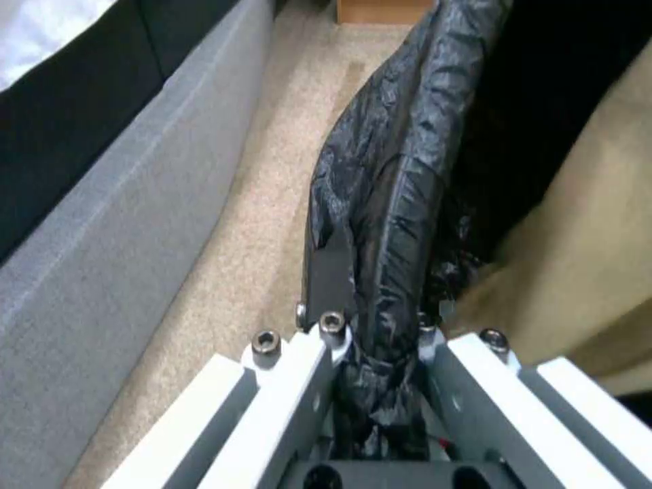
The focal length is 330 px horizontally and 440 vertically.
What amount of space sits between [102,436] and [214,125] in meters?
0.354

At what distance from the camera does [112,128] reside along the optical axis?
1.240 ft

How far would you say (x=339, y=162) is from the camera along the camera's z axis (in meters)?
0.135

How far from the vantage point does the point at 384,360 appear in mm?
94

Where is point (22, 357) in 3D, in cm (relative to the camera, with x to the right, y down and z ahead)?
(-26.1, 7.4, 28.6)

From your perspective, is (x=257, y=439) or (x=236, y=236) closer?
(x=257, y=439)

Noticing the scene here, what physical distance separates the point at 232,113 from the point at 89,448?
42.4 cm

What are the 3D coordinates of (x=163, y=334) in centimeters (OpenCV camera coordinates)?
(-22.1, 9.3, 45.3)

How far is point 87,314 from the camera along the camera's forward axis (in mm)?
342

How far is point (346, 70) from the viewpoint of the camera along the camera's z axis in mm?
845

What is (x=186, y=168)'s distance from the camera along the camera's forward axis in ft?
1.534

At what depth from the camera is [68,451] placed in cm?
35.1

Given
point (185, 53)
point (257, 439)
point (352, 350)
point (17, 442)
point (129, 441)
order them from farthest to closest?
point (185, 53)
point (129, 441)
point (17, 442)
point (352, 350)
point (257, 439)

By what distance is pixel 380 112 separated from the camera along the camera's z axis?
12.5 cm

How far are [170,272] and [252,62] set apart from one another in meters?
0.409

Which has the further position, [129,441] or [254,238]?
[254,238]

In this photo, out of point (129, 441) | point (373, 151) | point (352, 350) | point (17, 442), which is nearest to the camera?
point (352, 350)

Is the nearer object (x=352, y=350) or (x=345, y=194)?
(x=352, y=350)

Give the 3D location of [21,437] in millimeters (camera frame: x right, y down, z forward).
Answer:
(-273, 131, 297)

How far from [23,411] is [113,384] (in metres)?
0.103

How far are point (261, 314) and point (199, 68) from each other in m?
0.293

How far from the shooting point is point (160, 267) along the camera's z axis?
0.442 m
